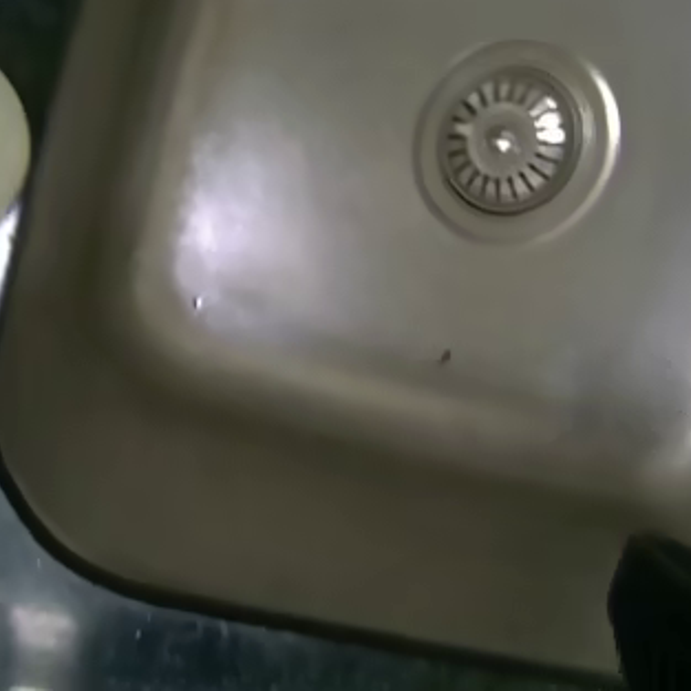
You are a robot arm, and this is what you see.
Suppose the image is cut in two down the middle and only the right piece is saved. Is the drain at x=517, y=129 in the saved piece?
yes

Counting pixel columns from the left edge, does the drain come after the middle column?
yes

